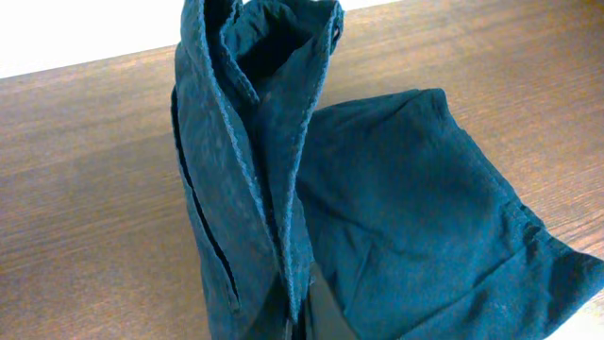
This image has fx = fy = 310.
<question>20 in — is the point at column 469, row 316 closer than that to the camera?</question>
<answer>yes</answer>
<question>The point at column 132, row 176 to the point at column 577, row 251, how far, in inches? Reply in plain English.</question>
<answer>The actual distance between the point at column 132, row 176 and the point at column 577, row 251 is close to 18.0 in.</answer>
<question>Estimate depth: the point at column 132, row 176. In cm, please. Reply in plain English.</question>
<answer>The distance between the lens and the point at column 132, row 176 is 31.9 cm.</answer>
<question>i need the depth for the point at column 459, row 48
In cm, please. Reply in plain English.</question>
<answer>In camera coordinates, the point at column 459, row 48 has a depth of 45.0 cm.</answer>
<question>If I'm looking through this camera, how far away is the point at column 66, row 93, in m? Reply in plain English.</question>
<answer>The camera is separated from the point at column 66, row 93 by 0.366 m.</answer>
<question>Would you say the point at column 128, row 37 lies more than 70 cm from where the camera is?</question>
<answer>no</answer>
